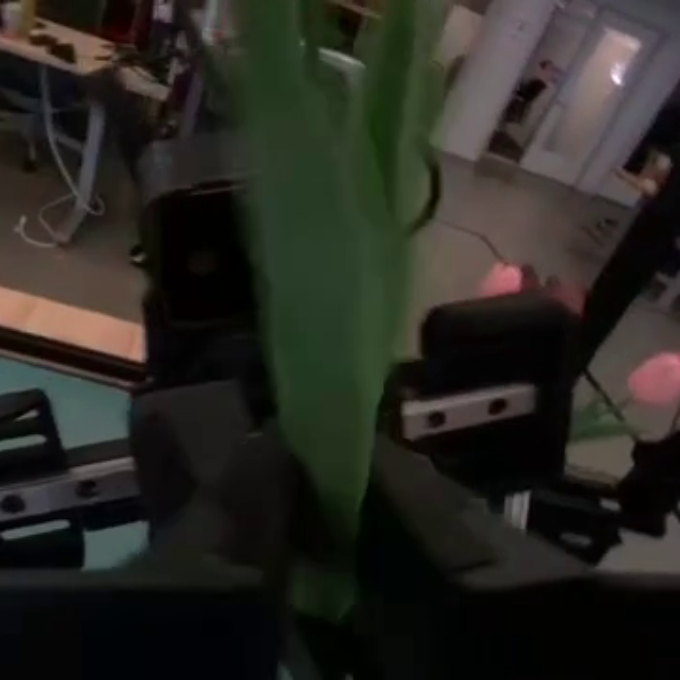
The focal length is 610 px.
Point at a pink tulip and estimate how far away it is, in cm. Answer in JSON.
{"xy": [660, 380], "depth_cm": 45.7}
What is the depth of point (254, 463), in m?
0.085
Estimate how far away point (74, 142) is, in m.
3.429
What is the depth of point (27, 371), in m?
0.694
